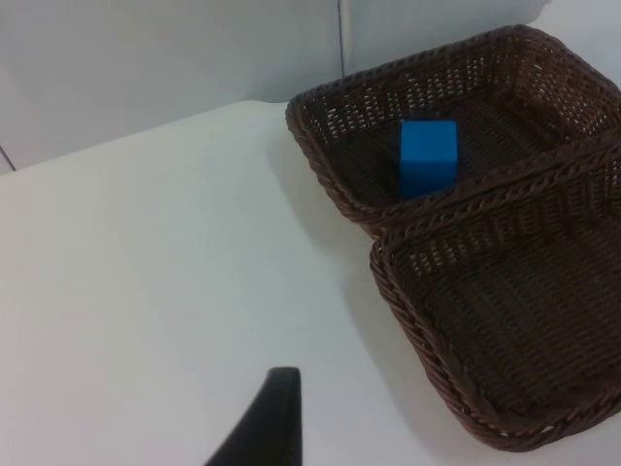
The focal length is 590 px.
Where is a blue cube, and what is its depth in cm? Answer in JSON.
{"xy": [428, 167], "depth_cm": 52.5}
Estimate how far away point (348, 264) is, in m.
0.54
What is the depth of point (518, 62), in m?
0.63
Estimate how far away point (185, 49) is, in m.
0.64
